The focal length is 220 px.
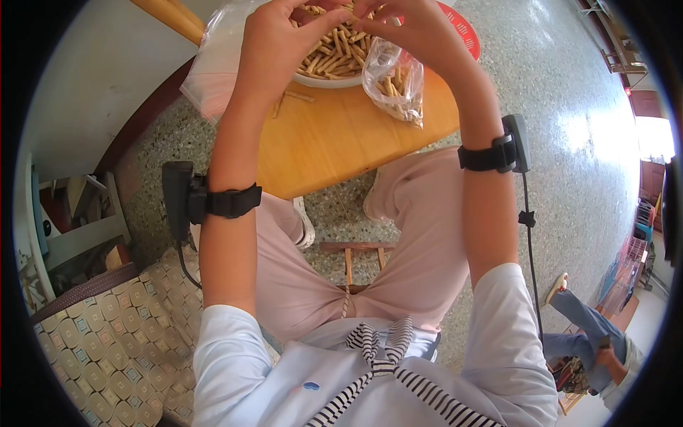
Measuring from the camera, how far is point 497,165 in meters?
0.177

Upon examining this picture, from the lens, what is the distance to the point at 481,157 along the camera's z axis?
0.608ft

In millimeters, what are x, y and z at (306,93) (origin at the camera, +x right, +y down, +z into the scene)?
(-63, -185, 301)

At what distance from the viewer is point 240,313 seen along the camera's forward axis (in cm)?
19.9

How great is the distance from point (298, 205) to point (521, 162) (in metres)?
0.621

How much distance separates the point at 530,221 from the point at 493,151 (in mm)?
122

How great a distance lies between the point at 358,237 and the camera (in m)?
0.801

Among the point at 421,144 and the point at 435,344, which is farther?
the point at 435,344

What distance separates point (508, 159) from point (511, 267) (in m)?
0.120

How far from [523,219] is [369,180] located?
57.2 cm

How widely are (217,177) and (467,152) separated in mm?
243

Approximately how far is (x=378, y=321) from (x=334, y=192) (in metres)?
0.494

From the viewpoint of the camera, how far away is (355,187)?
75.8cm

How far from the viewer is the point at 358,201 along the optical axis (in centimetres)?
77.1

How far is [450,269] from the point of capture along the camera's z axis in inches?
11.46

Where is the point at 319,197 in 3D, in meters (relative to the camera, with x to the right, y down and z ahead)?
(-0.098, -0.050, 0.761)

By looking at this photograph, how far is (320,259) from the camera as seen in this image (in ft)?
2.668

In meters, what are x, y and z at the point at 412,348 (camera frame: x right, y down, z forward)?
(0.122, 0.253, 0.335)

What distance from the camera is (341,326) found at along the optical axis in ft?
1.148
